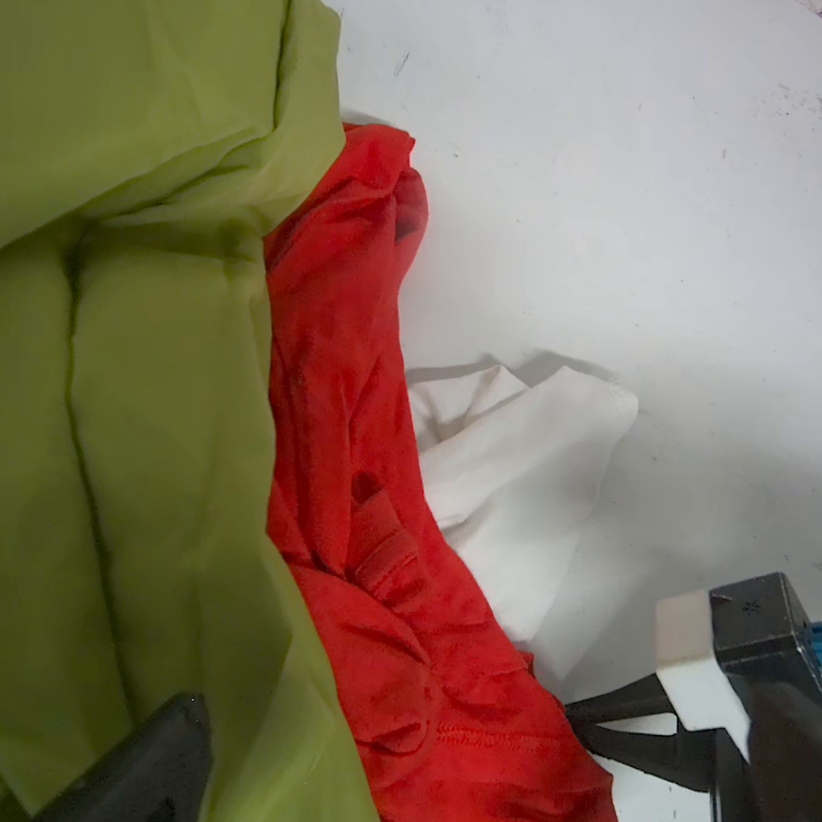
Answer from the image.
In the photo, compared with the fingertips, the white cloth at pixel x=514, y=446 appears higher.
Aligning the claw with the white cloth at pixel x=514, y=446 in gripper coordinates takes 0.7 inches right and 1.9 inches down.
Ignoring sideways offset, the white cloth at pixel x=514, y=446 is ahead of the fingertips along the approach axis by 6.6 inches.
